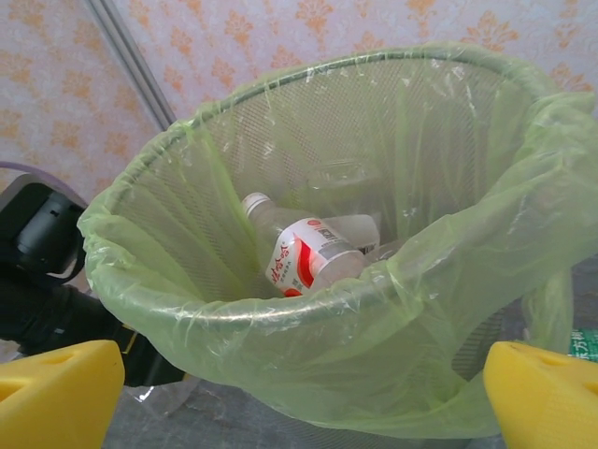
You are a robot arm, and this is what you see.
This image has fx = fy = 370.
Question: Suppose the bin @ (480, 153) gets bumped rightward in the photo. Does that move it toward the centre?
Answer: no

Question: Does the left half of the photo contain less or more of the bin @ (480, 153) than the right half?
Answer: less

